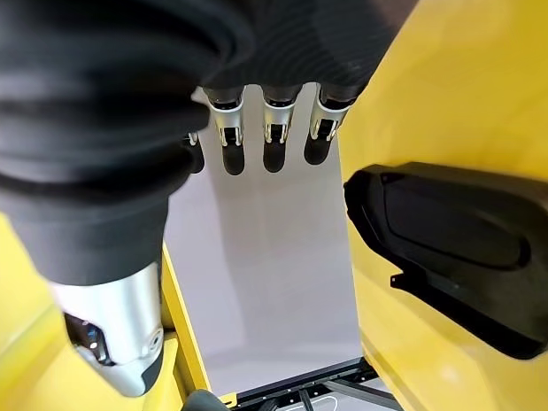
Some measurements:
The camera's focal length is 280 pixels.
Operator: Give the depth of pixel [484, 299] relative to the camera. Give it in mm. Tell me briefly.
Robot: In this image, the depth of pixel [484, 299] is roughly 221 mm.
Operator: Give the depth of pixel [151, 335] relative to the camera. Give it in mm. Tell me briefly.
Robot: In this image, the depth of pixel [151, 335] is roughly 77 mm.
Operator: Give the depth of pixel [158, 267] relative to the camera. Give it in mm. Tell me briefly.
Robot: In this image, the depth of pixel [158, 267] is roughly 76 mm.
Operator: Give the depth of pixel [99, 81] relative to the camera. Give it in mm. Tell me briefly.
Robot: In this image, the depth of pixel [99, 81] is roughly 46 mm.
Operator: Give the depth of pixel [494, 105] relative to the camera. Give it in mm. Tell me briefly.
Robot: In this image, the depth of pixel [494, 105] is roughly 196 mm.
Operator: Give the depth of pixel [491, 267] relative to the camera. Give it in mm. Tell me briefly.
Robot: In this image, the depth of pixel [491, 267] is roughly 208 mm.
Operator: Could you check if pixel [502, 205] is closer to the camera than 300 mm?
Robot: Yes.
